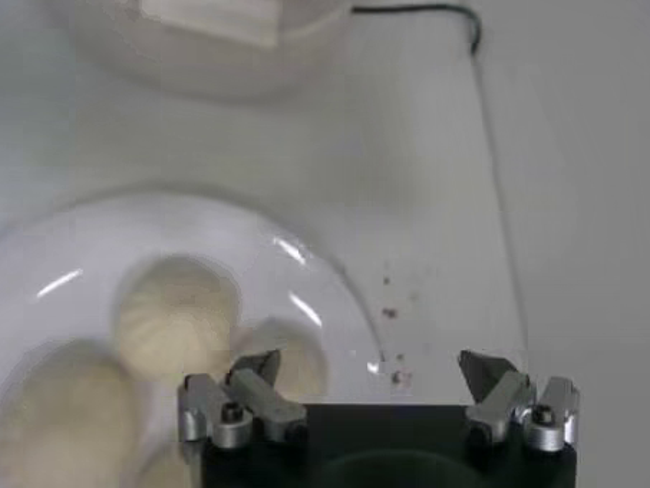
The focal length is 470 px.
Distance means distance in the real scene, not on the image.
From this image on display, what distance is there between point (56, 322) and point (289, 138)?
0.229 metres

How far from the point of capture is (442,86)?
1.605 ft

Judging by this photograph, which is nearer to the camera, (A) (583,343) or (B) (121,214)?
(B) (121,214)

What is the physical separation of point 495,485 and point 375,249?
0.981ft

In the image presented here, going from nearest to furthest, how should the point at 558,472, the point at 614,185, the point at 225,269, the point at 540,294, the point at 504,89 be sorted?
the point at 558,472
the point at 225,269
the point at 614,185
the point at 540,294
the point at 504,89

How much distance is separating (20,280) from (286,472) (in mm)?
268

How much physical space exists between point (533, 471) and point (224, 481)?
8.7 cm

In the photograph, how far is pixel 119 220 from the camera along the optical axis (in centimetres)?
34.4

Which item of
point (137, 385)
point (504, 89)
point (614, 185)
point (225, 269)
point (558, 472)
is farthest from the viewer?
point (504, 89)

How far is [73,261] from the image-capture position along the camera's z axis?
13.07 inches

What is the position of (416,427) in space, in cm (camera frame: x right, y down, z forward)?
(3.0, 6.0, 15.1)

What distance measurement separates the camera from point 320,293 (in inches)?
14.98

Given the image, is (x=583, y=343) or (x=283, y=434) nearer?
(x=283, y=434)

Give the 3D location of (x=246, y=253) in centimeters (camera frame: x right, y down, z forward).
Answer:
(-6.1, 0.7, 37.2)

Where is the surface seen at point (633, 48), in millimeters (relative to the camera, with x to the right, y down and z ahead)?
(267, -169, 391)

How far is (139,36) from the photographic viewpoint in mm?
401

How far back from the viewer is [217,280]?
1.193ft

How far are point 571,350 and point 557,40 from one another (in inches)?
12.51

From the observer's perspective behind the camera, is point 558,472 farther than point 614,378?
No

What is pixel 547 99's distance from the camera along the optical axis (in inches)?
19.21

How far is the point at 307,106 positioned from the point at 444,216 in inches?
6.46

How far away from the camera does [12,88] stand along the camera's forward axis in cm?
36.1

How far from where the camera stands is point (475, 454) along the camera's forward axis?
0.452 ft
